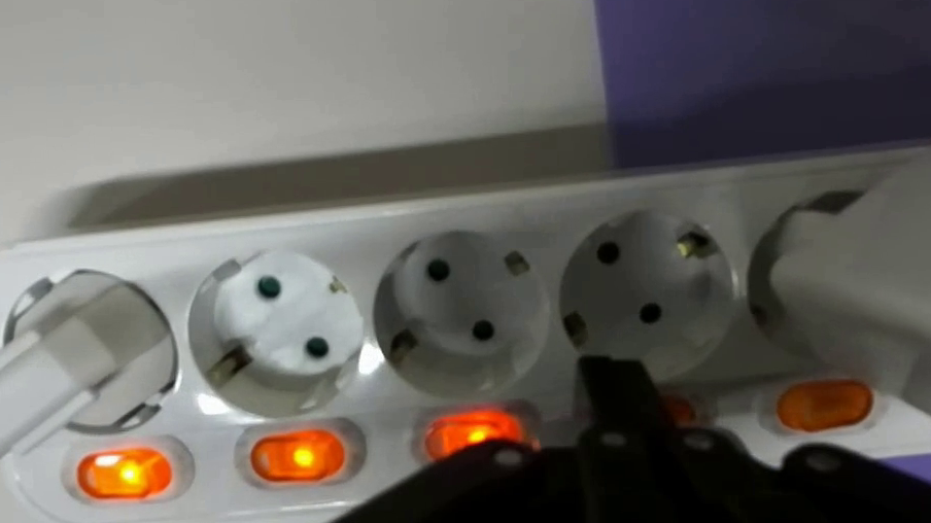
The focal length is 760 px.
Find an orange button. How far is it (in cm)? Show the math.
Pixel: (294, 457)
Edge pixels: (250, 455), (345, 455)
Apparent size = 345 - 250 = 95 px
Actual size: about 2.3 cm
Depth = focal length * actual size / apparent size = 760 * 2.3 / 95 = 18.4 cm
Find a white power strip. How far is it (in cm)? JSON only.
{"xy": [454, 336], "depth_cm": 18.8}
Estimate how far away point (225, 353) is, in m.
0.18
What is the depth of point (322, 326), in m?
0.19
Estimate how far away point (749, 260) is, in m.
0.17
